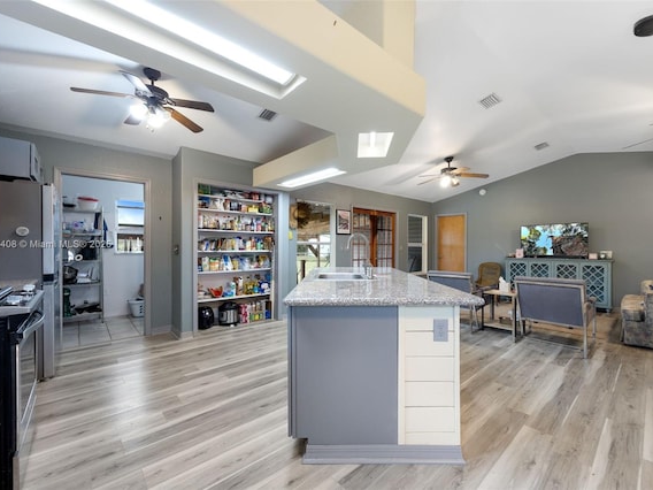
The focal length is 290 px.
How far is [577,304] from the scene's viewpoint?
313 centimetres

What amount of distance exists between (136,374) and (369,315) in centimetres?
248

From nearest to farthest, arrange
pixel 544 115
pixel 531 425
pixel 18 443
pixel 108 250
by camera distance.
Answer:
pixel 18 443 → pixel 531 425 → pixel 544 115 → pixel 108 250

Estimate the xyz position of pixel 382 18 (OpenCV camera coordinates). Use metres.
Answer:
(0.36, -1.46, 1.87)

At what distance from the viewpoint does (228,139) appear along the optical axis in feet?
12.4

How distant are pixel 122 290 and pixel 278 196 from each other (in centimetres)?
317

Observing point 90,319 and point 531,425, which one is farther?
point 90,319

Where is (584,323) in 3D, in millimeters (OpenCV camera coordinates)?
(2809, 855, 3110)

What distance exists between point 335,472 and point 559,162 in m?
7.32

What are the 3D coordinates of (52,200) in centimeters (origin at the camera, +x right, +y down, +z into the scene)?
(-238, -39, 259)

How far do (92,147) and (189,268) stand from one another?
5.95 feet

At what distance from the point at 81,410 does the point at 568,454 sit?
3.29 metres

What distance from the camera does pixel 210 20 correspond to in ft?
4.18

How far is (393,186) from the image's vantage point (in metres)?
6.52

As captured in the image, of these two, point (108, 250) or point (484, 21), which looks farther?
point (108, 250)

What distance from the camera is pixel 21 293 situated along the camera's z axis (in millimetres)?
2211

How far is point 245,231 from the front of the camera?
4.56m

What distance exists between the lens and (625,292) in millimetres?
5463

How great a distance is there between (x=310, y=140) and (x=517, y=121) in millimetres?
3022

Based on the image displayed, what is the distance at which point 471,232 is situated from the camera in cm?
734

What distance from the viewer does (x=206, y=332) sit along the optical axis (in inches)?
159

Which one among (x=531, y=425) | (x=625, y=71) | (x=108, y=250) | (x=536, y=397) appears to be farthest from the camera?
(x=108, y=250)
